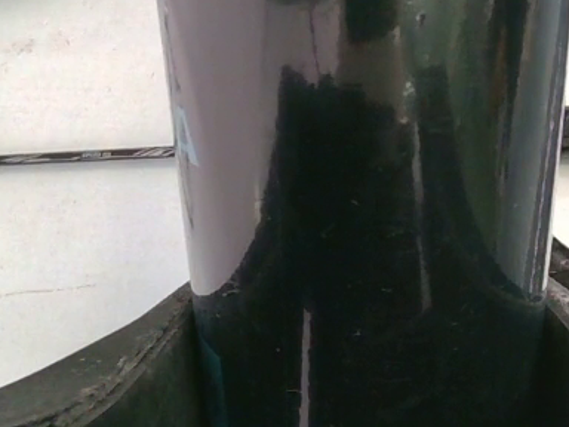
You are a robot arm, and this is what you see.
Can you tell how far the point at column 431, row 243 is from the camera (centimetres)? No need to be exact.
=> 9
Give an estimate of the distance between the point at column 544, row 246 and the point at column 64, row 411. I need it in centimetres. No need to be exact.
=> 8
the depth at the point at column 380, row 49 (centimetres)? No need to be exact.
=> 8
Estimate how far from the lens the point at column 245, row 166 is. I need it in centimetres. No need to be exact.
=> 9
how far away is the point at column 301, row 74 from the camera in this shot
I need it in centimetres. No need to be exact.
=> 8
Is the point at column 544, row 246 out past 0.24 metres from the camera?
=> no
